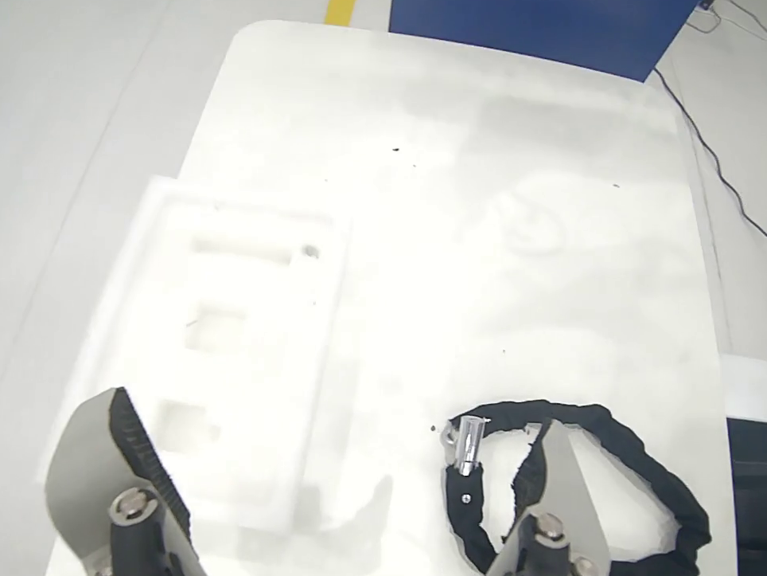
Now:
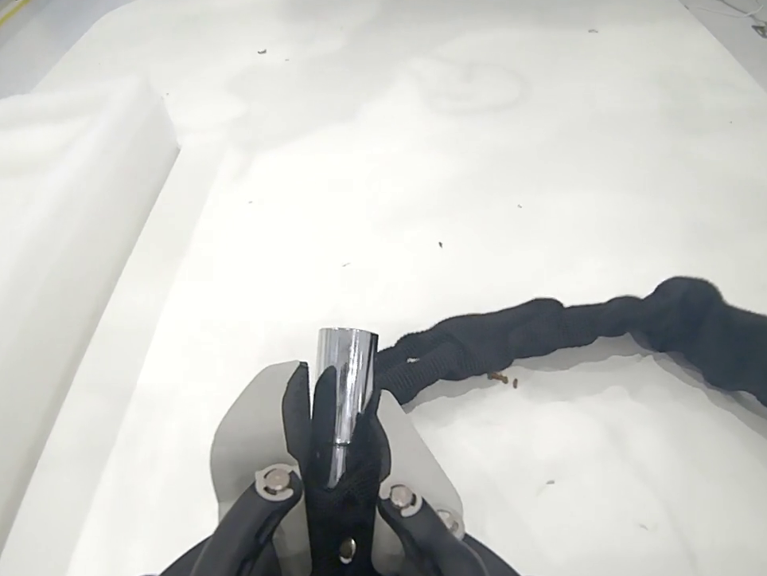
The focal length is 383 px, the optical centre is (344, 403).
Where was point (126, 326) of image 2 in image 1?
[341, 372]
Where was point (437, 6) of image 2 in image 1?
[518, 131]
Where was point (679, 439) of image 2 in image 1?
[587, 465]
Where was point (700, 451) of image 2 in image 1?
[593, 471]
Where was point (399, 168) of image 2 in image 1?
[485, 293]
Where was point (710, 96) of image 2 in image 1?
[668, 263]
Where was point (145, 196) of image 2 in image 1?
[340, 284]
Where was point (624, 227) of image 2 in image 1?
[592, 356]
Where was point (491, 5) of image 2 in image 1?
[555, 139]
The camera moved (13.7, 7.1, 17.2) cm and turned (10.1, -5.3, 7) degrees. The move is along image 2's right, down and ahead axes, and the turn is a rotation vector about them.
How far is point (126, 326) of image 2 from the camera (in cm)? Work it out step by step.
Same point in image 1: (341, 372)
Lens distortion: small
Corrected for the turn = (341, 372) rotated by (-10.1, 5.3, -7) degrees = (377, 438)
Parallax in x = 377 - 126 = 251 px
Pixels from centre = 377 - 344 = 33 px
Depth = (focal length · move right - pixels from centre · move ahead) / parallax = (383 · 13.7 - 33 · 17.2) / 251 = (5247.1 - 567.6) / 251 = 4679.5 / 251 = 18.6 cm
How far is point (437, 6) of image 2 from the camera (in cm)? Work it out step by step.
Same point in image 1: (518, 131)
Lens distortion: too large to triangulate
Depth by eye ≈ 30.9 cm
